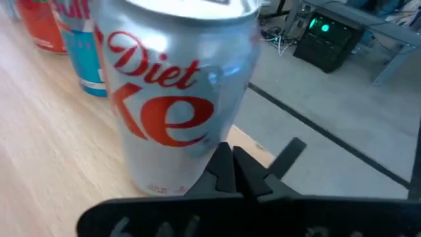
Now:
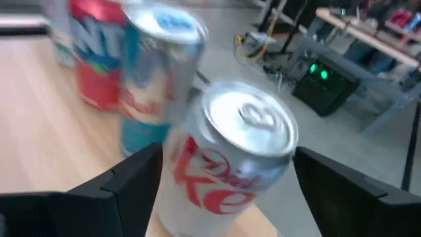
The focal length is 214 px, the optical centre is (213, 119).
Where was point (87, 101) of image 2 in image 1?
[42, 44]
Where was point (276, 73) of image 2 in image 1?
[275, 36]
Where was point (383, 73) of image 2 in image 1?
[392, 16]
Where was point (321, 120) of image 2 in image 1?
[326, 77]
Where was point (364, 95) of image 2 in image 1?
[372, 43]
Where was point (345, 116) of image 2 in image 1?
[352, 69]
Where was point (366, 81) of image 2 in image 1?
[372, 26]
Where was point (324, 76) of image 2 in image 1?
[325, 29]
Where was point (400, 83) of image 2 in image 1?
[412, 22]
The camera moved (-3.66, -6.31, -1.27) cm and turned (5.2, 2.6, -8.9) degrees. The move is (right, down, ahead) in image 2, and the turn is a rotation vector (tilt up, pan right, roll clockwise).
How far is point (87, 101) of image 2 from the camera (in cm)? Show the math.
In image 1: (42, 44)
Lens distortion: small
With the camera's turn undone = (42, 44) rotated by (-5.2, -2.6, 8.9) degrees = (44, 37)
Shift in y = 37 - 101 = -64 px
Pixels from centre = 37 - 119 = -82 px
Depth = (focal length · move down - pixels from centre · move ahead) / shift = (214 · (-6.31) - (-82) · (-1.27)) / (-64) = (-1350.34 - 104.14) / (-64) = -1454.48 / (-64) = 22.7 cm
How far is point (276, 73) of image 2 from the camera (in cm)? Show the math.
In image 1: (275, 36)
Lens distortion: small
With the camera's turn undone = (275, 36) rotated by (-5.2, -2.6, 8.9) degrees = (273, 68)
Shift in y = 68 - 73 = -5 px, too small to triangulate
Estimated depth ≈ 255.4 cm
